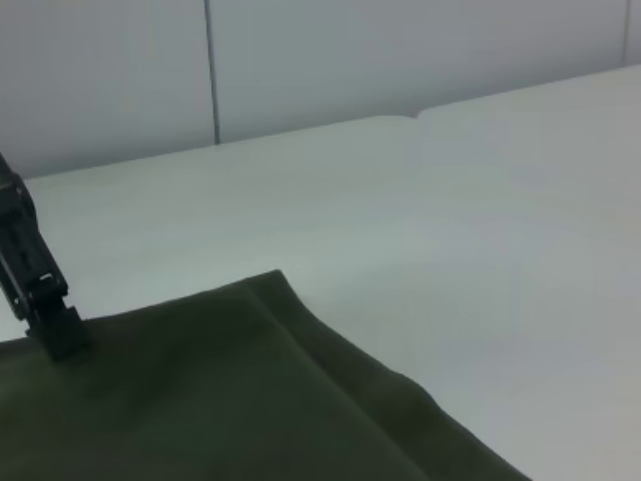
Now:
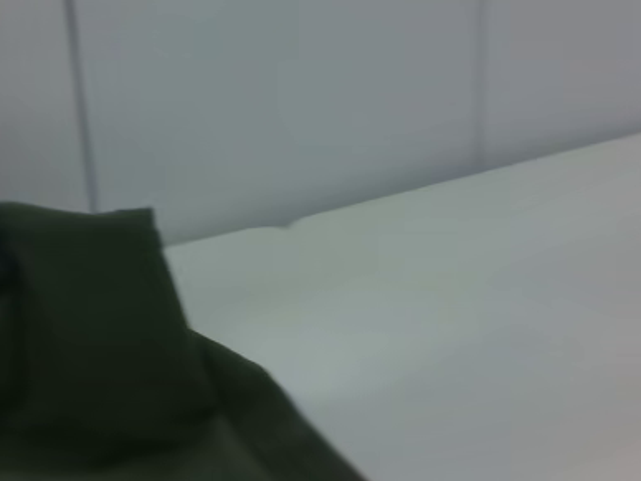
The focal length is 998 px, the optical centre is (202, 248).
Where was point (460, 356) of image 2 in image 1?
[603, 256]
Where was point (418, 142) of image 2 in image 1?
[561, 33]
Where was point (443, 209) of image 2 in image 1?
[584, 104]
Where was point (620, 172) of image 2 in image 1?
out of view
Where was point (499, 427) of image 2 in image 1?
out of view
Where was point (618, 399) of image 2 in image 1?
out of view
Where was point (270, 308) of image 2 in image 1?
[396, 198]
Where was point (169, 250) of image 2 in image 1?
[290, 136]
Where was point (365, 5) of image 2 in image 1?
out of view
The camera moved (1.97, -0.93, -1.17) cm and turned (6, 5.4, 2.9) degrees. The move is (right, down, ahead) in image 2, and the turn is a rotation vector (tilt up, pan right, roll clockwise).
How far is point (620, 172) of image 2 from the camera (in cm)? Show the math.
Same point in image 1: out of view, so can't triangulate
Depth by eye ≈ 90.5 cm
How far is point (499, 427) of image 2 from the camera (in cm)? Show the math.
Same point in image 1: out of view, so can't triangulate
Depth by eye ≈ 49.8 cm
